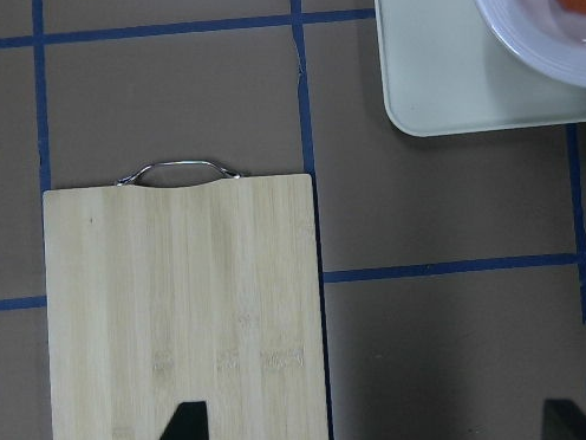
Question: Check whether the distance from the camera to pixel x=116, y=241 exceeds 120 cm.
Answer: no

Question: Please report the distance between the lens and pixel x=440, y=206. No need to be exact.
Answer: 49 cm

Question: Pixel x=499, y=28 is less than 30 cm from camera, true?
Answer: no

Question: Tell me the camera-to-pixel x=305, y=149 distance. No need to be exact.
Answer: 50 cm

